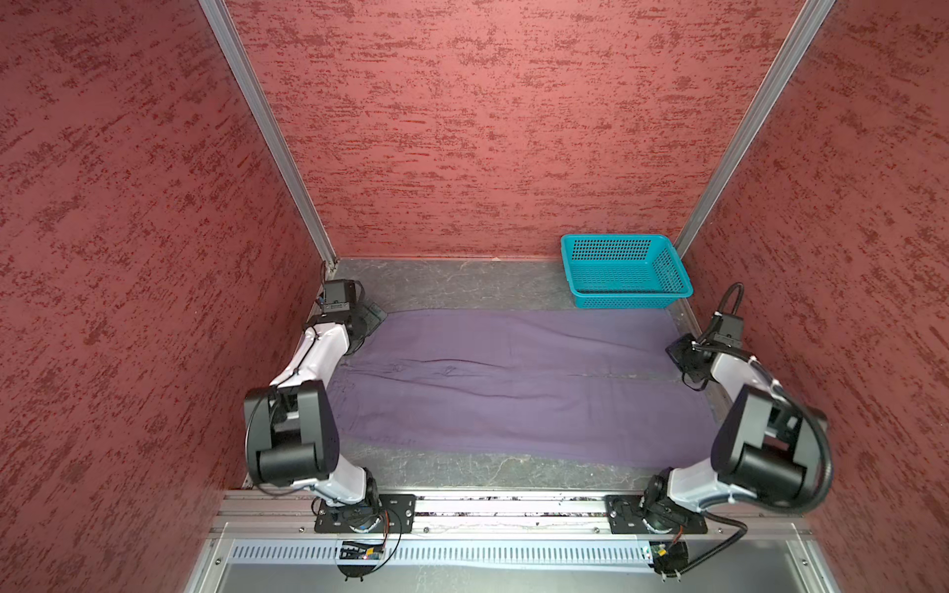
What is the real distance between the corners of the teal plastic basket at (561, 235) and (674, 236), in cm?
37.1
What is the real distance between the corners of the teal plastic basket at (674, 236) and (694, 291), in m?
0.229
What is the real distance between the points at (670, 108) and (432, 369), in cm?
88.8
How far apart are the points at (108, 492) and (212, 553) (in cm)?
28.9
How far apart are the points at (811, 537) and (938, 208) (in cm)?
66.5
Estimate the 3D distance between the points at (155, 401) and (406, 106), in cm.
77.9
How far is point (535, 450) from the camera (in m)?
0.841
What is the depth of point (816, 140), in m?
0.733
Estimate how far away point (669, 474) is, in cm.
67.6
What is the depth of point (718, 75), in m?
0.826
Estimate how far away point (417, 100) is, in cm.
85.5
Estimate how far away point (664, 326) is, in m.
1.077
